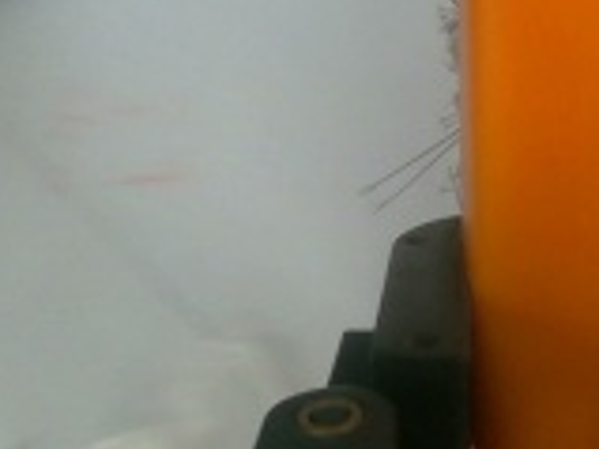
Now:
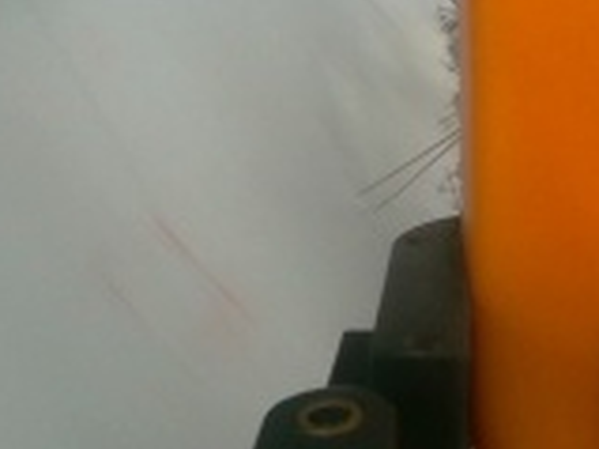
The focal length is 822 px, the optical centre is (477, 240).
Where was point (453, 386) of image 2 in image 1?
on the gripper
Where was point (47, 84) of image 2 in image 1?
out of view
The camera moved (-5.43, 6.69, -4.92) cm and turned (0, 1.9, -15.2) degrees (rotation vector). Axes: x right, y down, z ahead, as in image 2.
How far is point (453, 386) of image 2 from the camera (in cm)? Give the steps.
In image 1: it moves with the camera, so can't triangulate
Estimated depth ≈ 7.6 cm
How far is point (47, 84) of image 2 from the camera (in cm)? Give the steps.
In image 1: out of view, so can't triangulate
Estimated depth ≈ 27.0 cm
